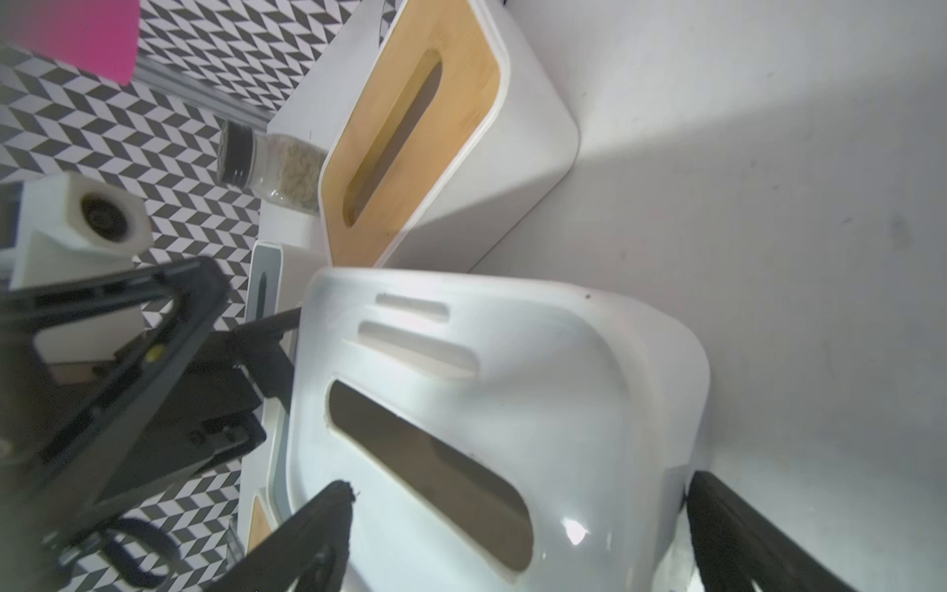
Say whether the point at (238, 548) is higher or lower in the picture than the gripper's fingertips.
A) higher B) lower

B

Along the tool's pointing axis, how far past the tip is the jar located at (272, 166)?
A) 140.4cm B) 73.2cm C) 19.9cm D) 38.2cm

C

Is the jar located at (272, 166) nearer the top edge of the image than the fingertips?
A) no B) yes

B

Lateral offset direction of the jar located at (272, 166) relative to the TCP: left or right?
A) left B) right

A

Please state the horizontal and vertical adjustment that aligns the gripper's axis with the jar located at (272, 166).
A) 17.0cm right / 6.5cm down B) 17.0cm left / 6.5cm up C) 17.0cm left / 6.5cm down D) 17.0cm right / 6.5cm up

B

